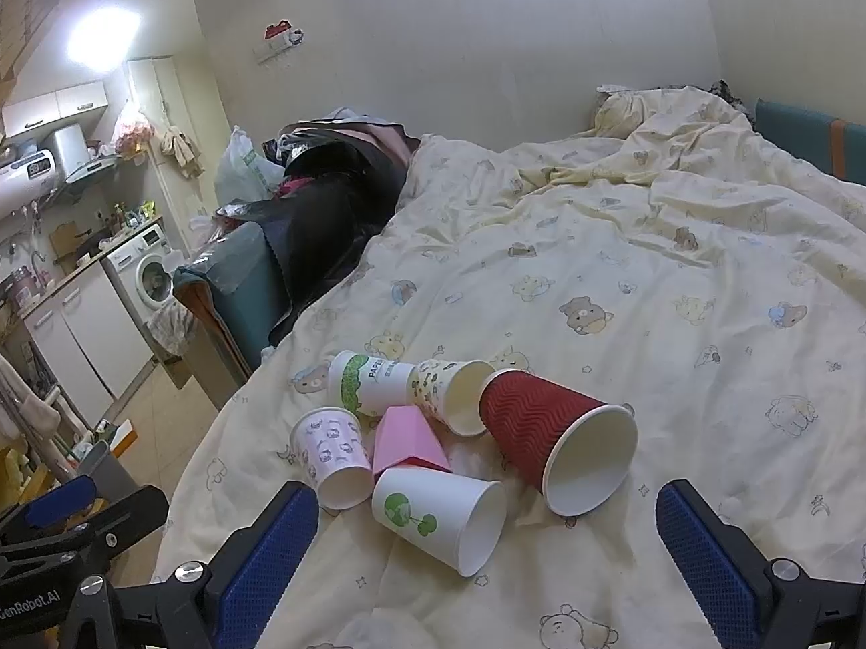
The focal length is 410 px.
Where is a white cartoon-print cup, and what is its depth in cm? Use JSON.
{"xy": [330, 458], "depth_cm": 31.3}
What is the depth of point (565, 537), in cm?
27.9
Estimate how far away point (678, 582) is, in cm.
22.7
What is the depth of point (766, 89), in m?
0.959
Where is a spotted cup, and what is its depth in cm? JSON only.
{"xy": [451, 391], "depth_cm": 35.0}
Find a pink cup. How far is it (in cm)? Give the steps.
Pixel: (407, 441)
Edges: (374, 444), (437, 437)
Size in pixels = √((437 - 374)² + (444 - 437)²) = 63 px
True size ≈ 5.3 cm
Distance from the camera = focal length × true size / size in pixels = 410 × 5.3 / 63 = 34.5 cm
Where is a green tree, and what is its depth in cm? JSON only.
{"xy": [441, 521], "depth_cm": 24.8}
